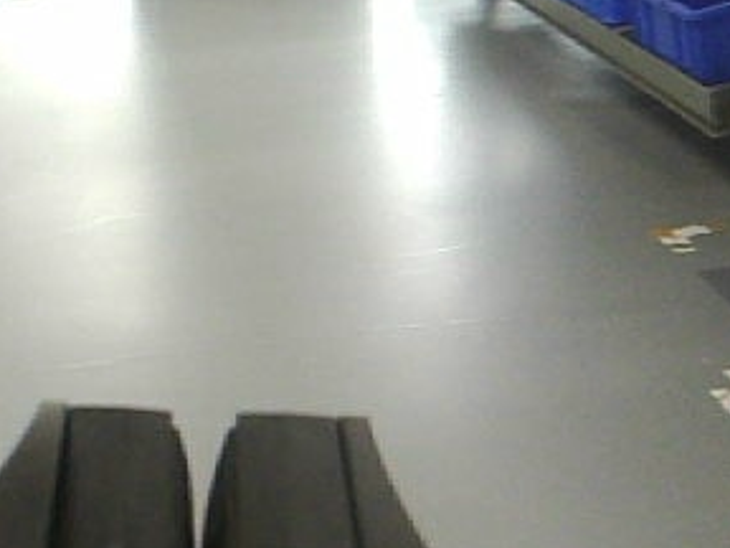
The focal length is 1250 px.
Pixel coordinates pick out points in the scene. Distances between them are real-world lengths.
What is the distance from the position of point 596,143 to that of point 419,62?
75.8 centimetres

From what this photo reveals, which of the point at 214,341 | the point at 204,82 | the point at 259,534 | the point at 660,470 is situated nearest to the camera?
the point at 259,534

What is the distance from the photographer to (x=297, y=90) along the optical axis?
3.338 meters

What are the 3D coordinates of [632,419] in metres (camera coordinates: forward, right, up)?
(1.899, 0.376, -0.207)

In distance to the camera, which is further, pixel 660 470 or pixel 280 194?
pixel 280 194

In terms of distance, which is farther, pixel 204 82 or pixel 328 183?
pixel 204 82

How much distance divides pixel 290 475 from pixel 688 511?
168.6cm

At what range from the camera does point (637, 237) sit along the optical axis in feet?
8.054

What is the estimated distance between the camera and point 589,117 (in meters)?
3.053

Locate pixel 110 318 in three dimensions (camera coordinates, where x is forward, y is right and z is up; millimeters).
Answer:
(2188, -448, -80)

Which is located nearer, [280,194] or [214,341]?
[214,341]

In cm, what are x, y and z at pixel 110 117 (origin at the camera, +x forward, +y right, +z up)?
(317.0, -65.2, 40.4)

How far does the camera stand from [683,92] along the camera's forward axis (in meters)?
2.616

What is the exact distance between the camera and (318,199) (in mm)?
2657

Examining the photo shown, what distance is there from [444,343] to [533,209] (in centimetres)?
58.9

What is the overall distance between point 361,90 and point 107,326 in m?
1.368

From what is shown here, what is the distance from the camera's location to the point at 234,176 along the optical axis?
2.792m

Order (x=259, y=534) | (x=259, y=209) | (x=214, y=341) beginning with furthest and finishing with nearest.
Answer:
(x=259, y=209), (x=214, y=341), (x=259, y=534)

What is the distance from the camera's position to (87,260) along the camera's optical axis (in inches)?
94.97

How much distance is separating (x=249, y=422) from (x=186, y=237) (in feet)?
7.909

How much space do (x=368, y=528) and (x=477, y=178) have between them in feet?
8.731

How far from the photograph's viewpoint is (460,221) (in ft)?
8.308

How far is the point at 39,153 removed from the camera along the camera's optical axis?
294.9 centimetres
